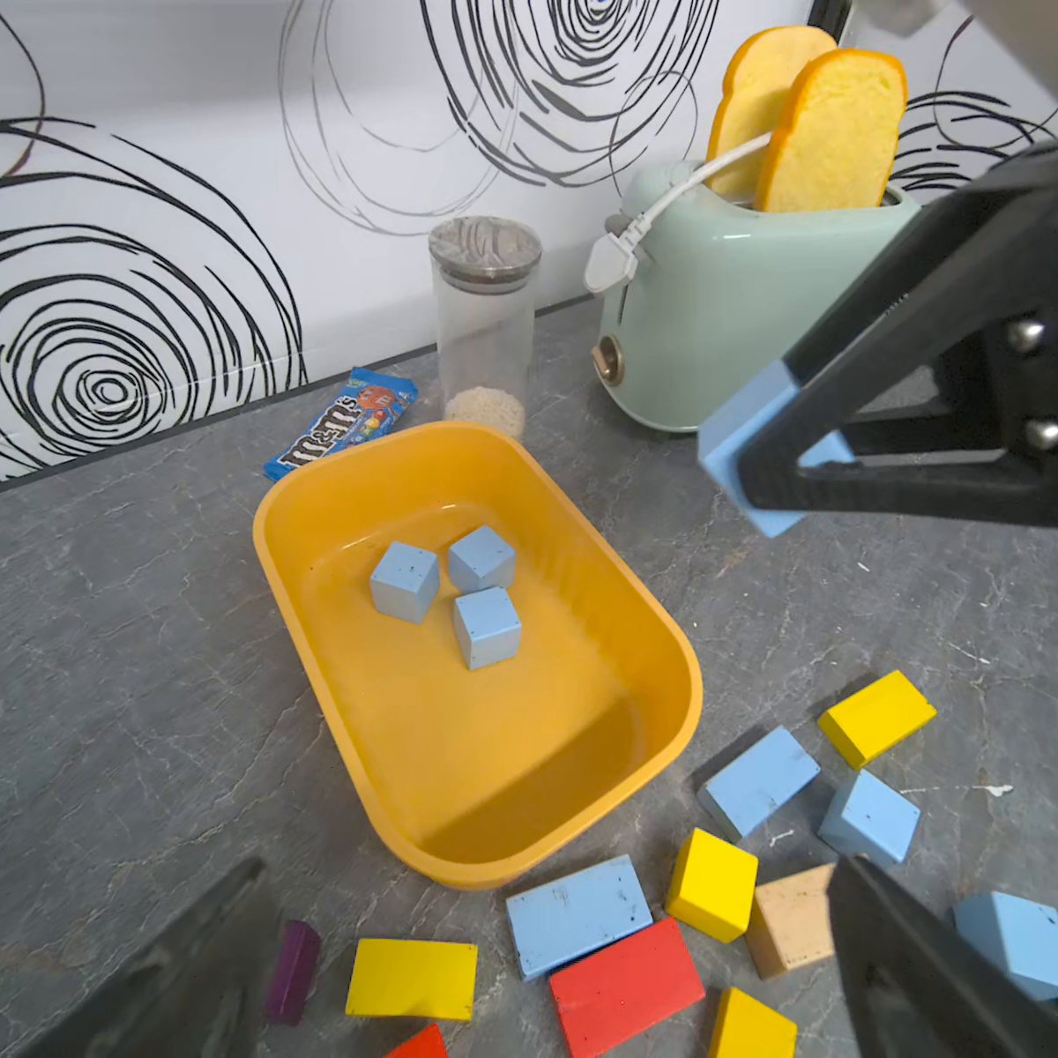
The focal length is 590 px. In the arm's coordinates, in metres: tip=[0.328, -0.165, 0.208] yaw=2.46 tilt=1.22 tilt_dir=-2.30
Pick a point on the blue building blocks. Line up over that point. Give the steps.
Blue building blocks: at (487, 627)
Where the gripper would land: (499, 1021)
Gap right in the picture ≈ -0.017 m
Gap up in the picture ≈ 0.159 m
Picture right, in the arm's axes = (cos(yaw), sin(yaw)) = (cos(2.46), sin(2.46)) = (-0.777, 0.630)
Picture up, in the arm's axes = (-sin(yaw), cos(yaw)) = (-0.630, -0.777)
Move = gap right × picture right + gap up × picture up = -0.017 × (-0.777, 0.630) + 0.159 × (-0.630, -0.777) = (-0.087, -0.134) m
New position = tip + move = (0.328, -0.165) + (-0.087, -0.134) = (0.241, -0.299) m
Distance to move = √((-0.087)² + (-0.134)²) = 0.160 m
Lined up to begin with (within 0.02 m)? 0.160 ≥ 0.02, so no
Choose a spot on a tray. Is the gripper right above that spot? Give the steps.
Tray: at (515, 761)
Where the gripper would land: (499, 1021)
Gap right in the picture ≈ 0.004 m
Gap up in the picture ≈ 0.102 m
Picture right, in the arm's axes = (cos(yaw), sin(yaw)) = (cos(2.46), sin(2.46)) = (-0.777, 0.630)
Picture up, in the arm's axes = (-sin(yaw), cos(yaw)) = (-0.630, -0.777)
Move = gap right × picture right + gap up × picture up = 0.004 × (-0.777, 0.630) + 0.102 × (-0.630, -0.777) = (-0.067, -0.077) m
New position = tip + move = (0.328, -0.165) + (-0.067, -0.077) = (0.261, -0.242) m
Distance to move = √((-0.067)² + (-0.077)²) = 0.102 m
Lined up (within 0.02 m)? 0.102 ≥ 0.02, so no
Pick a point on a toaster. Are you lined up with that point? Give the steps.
Toaster: at (718, 311)
Where the gripper would land: (499, 1021)
Gap right in the picture ≈ 0.128 m
Gap up in the picture ≈ 0.358 m
Picture right, in the arm's axes = (cos(yaw), sin(yaw)) = (cos(2.46), sin(2.46)) = (-0.777, 0.630)
Picture up, in the arm's axes = (-sin(yaw), cos(yaw)) = (-0.630, -0.777)
Move = gap right × picture right + gap up × picture up = 0.128 × (-0.777, 0.630) + 0.358 × (-0.630, -0.777) = (-0.325, -0.198) m
New position = tip + move = (0.328, -0.165) + (-0.325, -0.198) = (0.003, -0.363) m
Distance to move = √((-0.325)² + (-0.198)²) = 0.381 m
Lined up (within 0.02 m)? 0.381 ≥ 0.02, so no
